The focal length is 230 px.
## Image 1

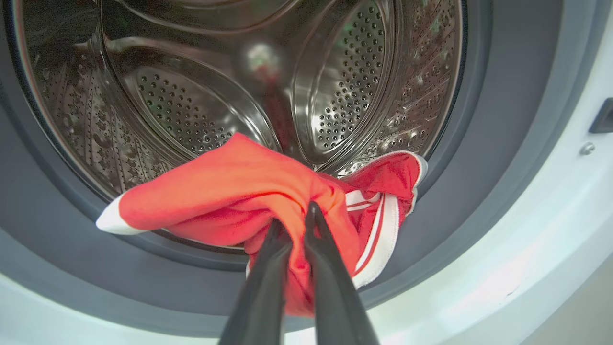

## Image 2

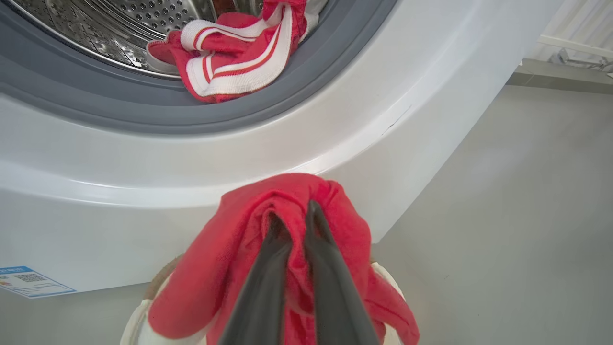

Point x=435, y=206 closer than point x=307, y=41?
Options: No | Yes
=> No
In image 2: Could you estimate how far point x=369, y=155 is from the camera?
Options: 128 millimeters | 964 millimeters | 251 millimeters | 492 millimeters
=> 251 millimeters
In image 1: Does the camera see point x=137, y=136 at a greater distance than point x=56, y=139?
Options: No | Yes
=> Yes
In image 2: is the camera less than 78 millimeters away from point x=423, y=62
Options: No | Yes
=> No
